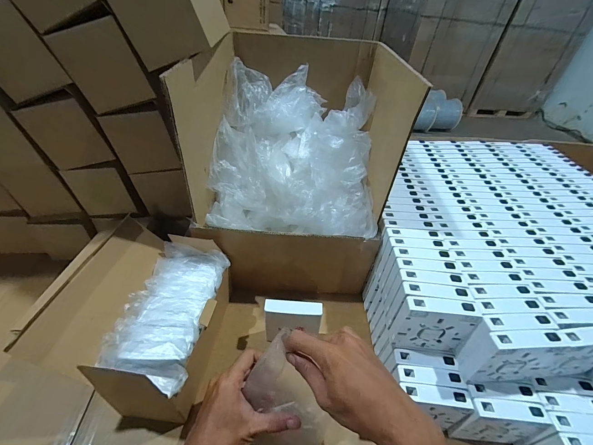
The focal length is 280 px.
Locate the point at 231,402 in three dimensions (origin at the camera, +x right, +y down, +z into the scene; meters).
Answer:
(-0.074, 0.207, 0.318)

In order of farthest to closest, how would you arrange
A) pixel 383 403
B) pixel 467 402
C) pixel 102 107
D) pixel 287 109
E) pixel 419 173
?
pixel 419 173 → pixel 287 109 → pixel 102 107 → pixel 467 402 → pixel 383 403

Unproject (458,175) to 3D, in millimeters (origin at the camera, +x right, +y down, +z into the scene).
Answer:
(340, -98, 580)

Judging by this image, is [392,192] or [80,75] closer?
[80,75]

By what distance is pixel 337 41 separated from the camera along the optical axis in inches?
20.62

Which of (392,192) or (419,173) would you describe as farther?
(419,173)

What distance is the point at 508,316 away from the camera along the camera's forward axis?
0.33 metres

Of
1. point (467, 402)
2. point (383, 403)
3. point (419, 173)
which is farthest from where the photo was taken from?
point (419, 173)

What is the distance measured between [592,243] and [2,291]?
988 millimetres

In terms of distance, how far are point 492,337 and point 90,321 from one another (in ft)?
1.53

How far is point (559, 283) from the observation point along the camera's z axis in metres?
0.37

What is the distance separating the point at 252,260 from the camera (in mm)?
475

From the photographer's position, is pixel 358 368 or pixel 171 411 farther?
pixel 171 411

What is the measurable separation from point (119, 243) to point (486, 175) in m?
0.69

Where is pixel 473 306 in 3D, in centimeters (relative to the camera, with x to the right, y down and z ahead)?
(21.3, 10.1, 33.3)

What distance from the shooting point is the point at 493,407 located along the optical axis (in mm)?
332

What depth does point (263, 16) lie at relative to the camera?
2.26 meters

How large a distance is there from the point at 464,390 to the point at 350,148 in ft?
1.26

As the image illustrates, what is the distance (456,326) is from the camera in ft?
1.13

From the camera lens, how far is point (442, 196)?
517 mm

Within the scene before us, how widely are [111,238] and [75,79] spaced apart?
212 millimetres

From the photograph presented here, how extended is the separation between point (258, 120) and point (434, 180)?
0.36 m

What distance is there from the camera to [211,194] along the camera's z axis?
1.609ft
